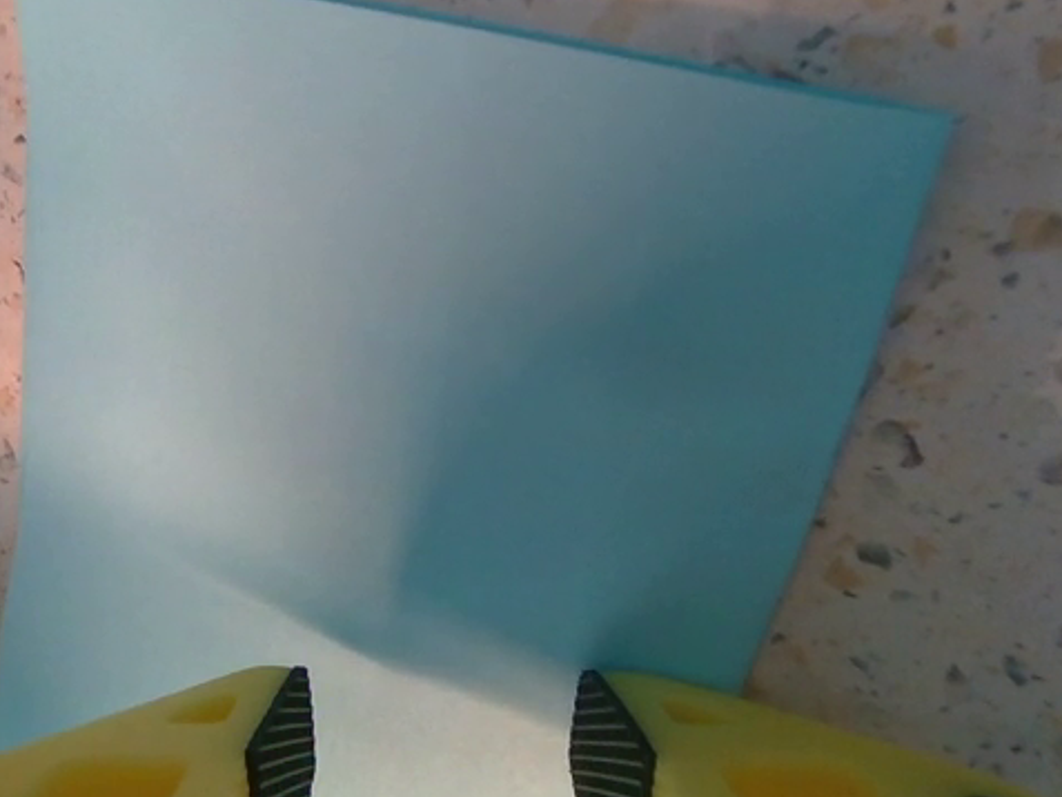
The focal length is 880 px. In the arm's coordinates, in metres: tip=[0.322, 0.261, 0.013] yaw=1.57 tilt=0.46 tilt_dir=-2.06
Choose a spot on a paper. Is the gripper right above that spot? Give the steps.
Paper: pixel (448, 341)
Going straight down, the gripper lands at: (469, 679)
Error right in the image: about -0.001 m
Error up in the image: about 0.039 m
Image right, in the arm's axes = (cos(yaw), sin(yaw)) = (cos(1.57), sin(1.57)) = (0.001, 1.000)
Image up, in the arm's axes = (-sin(yaw), cos(yaw)) = (-1.000, 0.001)
Move = error right * image right + error up * image up = -0.001 * (0.001, 1.000) + 0.039 * (-1.000, 0.001) = (-0.039, -0.001) m
Target = tip + move = (0.322, 0.261) + (-0.039, -0.001) = (0.283, 0.260) m
Distance to move = sqrt((-0.039)^2 + (-0.001)^2) = 0.039 m
Lined up (within 0.02 m)? 0.039 >= 0.02, so no
